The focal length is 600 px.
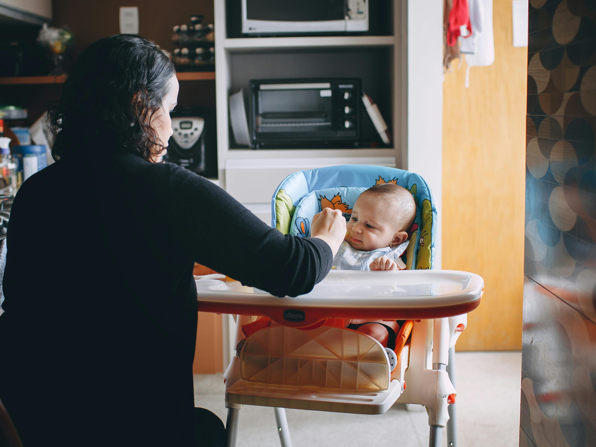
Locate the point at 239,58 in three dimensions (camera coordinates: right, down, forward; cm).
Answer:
(-28, -80, 287)

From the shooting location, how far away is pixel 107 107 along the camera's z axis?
3.45 ft

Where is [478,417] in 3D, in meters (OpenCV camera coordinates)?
(0.71, 0.76, 2.35)

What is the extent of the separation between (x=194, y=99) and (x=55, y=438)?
7.35 feet

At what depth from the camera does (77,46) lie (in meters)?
2.94

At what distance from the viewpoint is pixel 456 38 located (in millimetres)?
2549

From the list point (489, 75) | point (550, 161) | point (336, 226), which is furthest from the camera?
point (489, 75)

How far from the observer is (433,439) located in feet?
4.24

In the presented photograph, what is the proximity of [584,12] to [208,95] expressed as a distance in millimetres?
2364

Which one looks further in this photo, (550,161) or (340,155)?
(340,155)

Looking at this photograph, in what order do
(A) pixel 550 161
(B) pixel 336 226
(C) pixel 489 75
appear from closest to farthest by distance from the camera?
(A) pixel 550 161 < (B) pixel 336 226 < (C) pixel 489 75

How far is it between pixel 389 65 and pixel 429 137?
19.2 inches

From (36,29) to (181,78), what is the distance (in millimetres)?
847

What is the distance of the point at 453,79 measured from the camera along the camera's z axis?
2.87 m

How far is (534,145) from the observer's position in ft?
3.31

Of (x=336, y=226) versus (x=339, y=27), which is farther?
(x=339, y=27)

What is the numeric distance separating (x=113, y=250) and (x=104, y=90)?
0.98 feet

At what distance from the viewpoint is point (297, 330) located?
50.0 inches

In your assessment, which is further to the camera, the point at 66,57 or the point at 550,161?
the point at 66,57

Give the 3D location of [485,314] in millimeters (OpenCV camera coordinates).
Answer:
(948, 462, 3040)

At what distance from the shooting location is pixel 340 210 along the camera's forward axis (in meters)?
1.70

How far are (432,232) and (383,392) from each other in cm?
56

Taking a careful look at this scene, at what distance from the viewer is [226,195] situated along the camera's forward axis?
1.02 m
